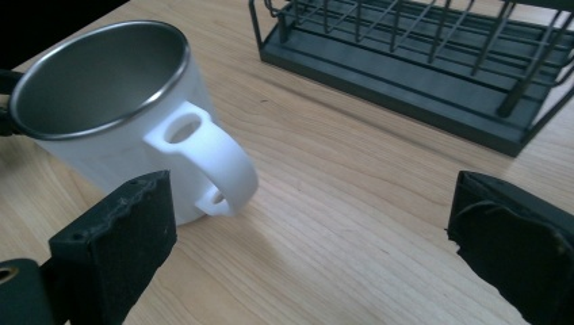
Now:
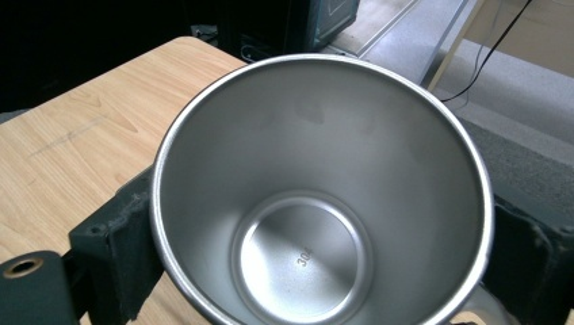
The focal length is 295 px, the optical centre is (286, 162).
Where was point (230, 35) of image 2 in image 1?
out of view
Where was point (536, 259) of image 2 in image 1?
on the gripper
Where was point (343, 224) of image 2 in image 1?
out of view
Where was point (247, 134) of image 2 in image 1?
out of view
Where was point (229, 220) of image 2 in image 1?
out of view
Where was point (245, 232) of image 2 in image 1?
out of view
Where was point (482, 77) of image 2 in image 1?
out of view
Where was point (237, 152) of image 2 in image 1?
out of view
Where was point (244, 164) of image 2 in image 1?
out of view
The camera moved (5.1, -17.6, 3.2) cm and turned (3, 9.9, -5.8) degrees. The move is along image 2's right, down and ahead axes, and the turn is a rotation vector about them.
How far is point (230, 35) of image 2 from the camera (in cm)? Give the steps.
Match in image 1: out of view, so can't triangulate
Estimated depth ≈ 141.1 cm
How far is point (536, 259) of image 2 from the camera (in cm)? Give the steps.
Match in image 1: it moves with the camera, so can't triangulate
Estimated depth ≈ 6.0 cm
